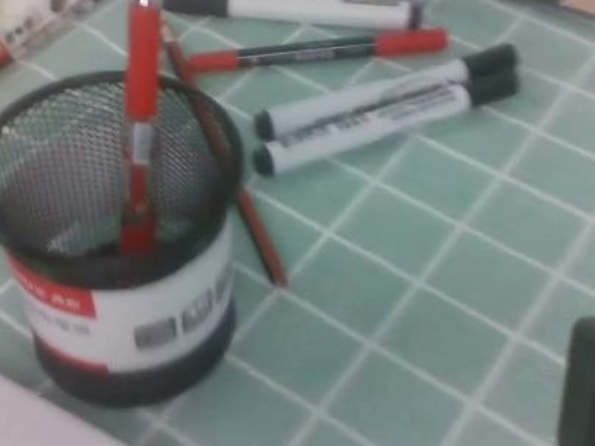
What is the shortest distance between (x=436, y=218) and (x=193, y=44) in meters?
0.176

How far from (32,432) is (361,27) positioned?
1.006 ft

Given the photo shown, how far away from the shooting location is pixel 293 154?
1.427ft

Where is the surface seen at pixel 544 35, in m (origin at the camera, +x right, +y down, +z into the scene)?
(0.148, -0.113, 0.535)

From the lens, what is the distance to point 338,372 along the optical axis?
374 mm

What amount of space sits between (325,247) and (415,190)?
0.061 m

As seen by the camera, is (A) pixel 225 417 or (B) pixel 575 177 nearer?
(A) pixel 225 417

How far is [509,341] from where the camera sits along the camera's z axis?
15.27 inches

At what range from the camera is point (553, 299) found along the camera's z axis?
0.405m

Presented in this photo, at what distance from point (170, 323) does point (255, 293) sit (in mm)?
86

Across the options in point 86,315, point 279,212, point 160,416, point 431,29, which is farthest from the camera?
point 431,29

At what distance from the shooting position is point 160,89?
322 millimetres

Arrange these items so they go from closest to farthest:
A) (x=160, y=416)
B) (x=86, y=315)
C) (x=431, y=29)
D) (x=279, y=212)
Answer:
1. (x=86, y=315)
2. (x=160, y=416)
3. (x=279, y=212)
4. (x=431, y=29)

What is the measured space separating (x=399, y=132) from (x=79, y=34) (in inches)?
7.29

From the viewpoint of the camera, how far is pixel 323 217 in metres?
0.432

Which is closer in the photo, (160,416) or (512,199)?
(160,416)

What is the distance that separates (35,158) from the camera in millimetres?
316

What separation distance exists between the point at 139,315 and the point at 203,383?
0.072 meters

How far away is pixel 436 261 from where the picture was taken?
1.367 feet

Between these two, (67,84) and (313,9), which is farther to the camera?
(313,9)

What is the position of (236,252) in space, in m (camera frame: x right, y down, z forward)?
(-0.029, 0.014, 0.412)

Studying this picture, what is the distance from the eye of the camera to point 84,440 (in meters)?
0.325

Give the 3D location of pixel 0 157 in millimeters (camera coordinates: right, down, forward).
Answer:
(-103, -23, 307)
